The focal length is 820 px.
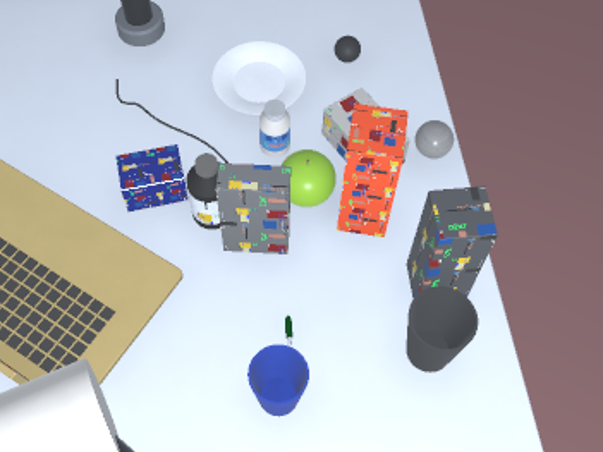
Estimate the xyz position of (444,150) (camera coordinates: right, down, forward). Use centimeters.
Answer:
(20.6, -11.0, 118.2)

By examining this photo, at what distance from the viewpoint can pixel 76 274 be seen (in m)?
1.102

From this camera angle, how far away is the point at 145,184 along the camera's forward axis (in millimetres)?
1115

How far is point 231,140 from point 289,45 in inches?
8.13

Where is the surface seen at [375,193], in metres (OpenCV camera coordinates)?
(0.095, -0.042, 1.053)

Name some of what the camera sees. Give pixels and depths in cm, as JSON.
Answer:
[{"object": "cup", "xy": [279, 378], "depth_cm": 104.9}, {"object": "plate", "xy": [258, 76], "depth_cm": 128.0}, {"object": "box", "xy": [450, 239], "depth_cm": 93.3}]

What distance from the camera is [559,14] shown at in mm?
2454

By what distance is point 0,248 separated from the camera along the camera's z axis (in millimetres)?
1116

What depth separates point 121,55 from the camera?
4.263ft

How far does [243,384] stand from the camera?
1.049 m

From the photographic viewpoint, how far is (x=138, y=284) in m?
1.097

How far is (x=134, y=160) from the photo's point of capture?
113.3 centimetres

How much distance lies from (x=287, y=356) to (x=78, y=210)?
1.248 ft

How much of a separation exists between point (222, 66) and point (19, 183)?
35.7 cm

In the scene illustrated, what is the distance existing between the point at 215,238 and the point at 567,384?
43.76 inches
